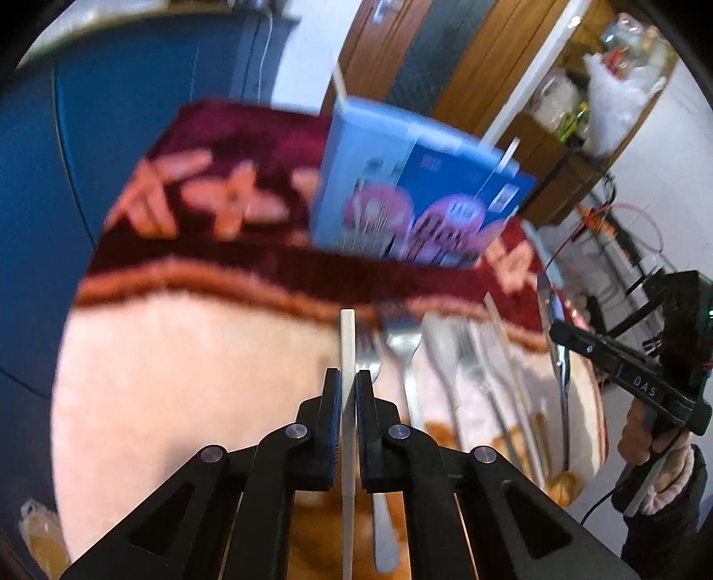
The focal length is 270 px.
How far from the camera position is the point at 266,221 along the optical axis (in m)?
0.236

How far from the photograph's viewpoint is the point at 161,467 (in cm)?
10.3

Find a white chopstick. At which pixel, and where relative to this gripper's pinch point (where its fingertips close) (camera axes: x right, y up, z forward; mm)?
[346,338], offset (-1, 19, -4)

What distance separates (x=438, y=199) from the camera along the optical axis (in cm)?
18.6

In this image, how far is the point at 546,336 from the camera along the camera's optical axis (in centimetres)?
18.6

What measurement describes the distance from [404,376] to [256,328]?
101 millimetres

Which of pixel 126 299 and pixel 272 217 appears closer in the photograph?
pixel 126 299

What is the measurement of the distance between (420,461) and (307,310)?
0.134 m

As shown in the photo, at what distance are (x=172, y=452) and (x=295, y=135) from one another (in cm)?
36.6

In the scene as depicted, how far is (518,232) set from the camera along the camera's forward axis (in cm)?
38.2

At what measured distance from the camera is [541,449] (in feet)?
0.600

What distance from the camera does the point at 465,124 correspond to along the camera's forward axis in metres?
1.147

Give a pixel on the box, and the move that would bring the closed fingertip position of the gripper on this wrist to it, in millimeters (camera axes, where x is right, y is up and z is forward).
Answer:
(414, 191), offset (45, 115, 50)

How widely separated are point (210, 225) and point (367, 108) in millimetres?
169

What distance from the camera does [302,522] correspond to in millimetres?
114

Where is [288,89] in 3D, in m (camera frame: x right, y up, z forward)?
(-0.332, 1.160, 1.120)

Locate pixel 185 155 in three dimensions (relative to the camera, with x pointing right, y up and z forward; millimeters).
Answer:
(-180, 162, 228)

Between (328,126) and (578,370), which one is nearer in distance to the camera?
(578,370)

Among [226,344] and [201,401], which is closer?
[201,401]
